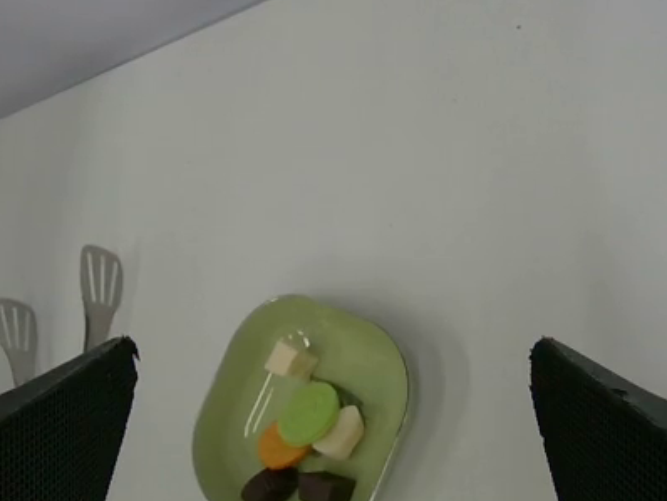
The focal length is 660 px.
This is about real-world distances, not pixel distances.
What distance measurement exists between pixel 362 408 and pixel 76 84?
1.893ft

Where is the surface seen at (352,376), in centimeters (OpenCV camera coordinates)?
(1.2, 8.1, 42.0)

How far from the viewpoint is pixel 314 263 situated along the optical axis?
47.4 centimetres

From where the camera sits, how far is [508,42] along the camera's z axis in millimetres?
455

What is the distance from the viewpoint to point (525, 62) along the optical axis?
0.441 metres

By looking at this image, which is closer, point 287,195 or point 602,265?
point 602,265

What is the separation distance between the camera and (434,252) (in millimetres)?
424

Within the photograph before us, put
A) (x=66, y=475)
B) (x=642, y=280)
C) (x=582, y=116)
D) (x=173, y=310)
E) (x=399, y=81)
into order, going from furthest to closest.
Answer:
1. (x=173, y=310)
2. (x=399, y=81)
3. (x=582, y=116)
4. (x=642, y=280)
5. (x=66, y=475)

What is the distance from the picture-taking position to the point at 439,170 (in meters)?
0.446

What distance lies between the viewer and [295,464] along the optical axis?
1.362ft

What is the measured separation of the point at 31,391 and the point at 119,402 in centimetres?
3.4

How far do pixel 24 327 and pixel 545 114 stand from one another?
0.513 meters

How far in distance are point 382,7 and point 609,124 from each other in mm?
225

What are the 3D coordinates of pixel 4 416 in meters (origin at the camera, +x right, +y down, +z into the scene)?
(-0.048, 0.024, 0.095)

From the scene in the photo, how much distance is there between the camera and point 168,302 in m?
0.542

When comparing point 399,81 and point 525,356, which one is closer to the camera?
point 525,356

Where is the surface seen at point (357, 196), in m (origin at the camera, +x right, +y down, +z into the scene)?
(0.018, -0.039, 0.474)

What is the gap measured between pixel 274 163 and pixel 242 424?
0.209 meters

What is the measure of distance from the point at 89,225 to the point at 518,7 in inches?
17.18

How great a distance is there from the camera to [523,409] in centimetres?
35.8

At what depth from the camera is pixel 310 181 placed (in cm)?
50.5

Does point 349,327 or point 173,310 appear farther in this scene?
point 173,310

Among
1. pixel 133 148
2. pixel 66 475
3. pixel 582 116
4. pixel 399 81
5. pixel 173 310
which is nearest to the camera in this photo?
pixel 66 475
